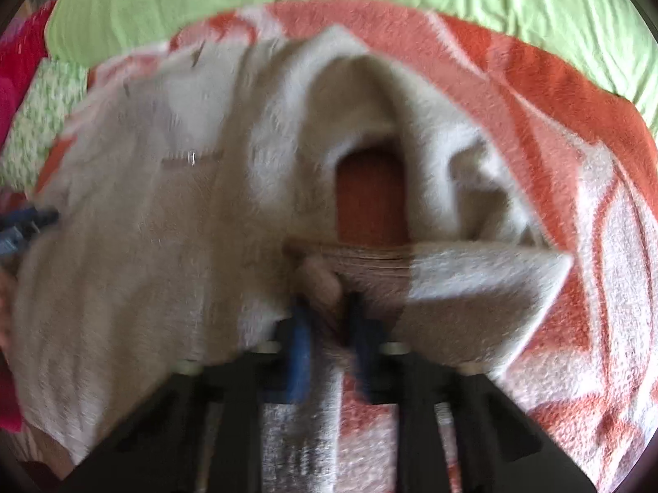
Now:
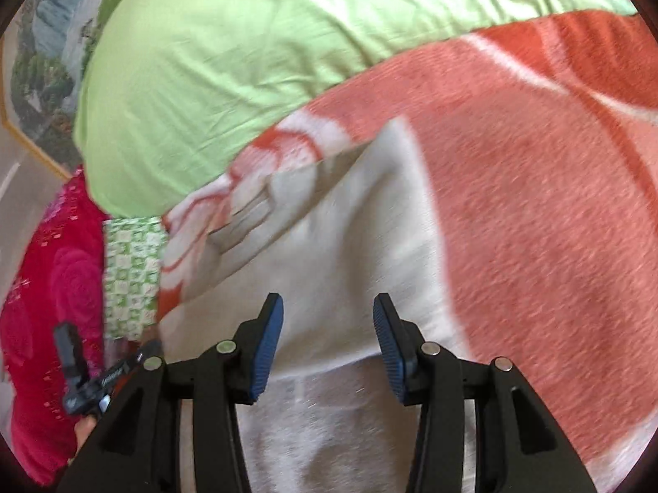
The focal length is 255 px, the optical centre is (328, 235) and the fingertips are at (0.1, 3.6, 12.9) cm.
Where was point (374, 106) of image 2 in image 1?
[318, 24]
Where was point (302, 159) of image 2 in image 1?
[239, 42]
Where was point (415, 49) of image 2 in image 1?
out of view
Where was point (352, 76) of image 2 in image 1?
out of view
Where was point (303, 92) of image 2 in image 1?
out of view
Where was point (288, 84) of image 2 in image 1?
out of view
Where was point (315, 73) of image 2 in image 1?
out of view
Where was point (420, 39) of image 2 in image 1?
out of view
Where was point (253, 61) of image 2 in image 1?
out of view
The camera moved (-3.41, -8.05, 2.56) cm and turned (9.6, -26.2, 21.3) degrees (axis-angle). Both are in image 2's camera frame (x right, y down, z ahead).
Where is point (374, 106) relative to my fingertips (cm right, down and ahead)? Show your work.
In image 1: (318, 24)
Lens distortion: too large to triangulate
Depth by eye ≈ 25.3 cm
Right of the camera ≈ 5.2 cm
Down from the camera ≈ -14.3 cm
From the fingertips = (right, down, depth) - fingertips = (5.2, -14.3, 25.3) - (0.1, 3.6, 12.9) = (5.1, -17.9, 12.4) cm
Between the fingers? no
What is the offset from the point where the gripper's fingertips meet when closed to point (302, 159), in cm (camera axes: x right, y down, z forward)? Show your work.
In image 1: (239, 42)
Lens distortion: too large to triangulate
Depth by eye ≈ 31.7 cm
Right of the camera ≈ -3.3 cm
Down from the camera ≈ -9.8 cm
From the fingertips = (right, down, depth) - fingertips = (-3.3, -9.8, 31.7) - (0.1, 3.6, 12.9) = (-3.4, -13.4, 18.8) cm
Between the fingers? no
